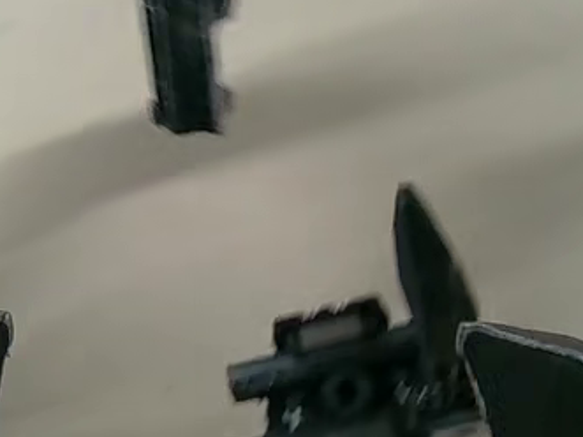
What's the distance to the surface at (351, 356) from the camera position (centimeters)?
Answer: 20.4
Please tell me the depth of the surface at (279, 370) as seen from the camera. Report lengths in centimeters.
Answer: 20.6
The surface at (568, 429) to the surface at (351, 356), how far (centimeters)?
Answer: 12.5
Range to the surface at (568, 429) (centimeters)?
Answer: 8.1
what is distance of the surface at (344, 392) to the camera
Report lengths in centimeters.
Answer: 20.1
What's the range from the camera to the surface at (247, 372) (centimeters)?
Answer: 20.8
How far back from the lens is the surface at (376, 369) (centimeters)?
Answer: 20.4
